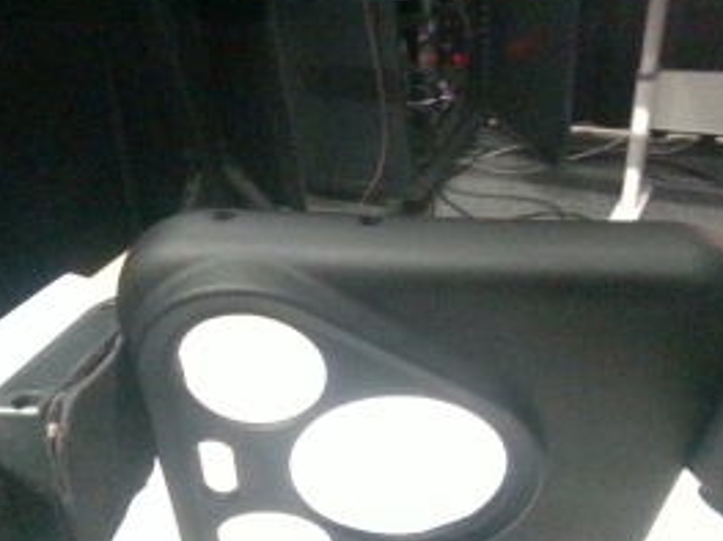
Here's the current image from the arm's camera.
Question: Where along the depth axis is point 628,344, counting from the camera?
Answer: 7.3cm

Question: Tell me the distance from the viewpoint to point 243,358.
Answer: 7.3cm

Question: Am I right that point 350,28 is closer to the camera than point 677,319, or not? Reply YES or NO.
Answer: NO

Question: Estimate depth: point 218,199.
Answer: 163.0cm

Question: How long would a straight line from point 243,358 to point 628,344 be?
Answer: 4.7cm

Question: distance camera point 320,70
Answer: 145.2cm

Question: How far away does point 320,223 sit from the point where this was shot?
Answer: 7.3cm

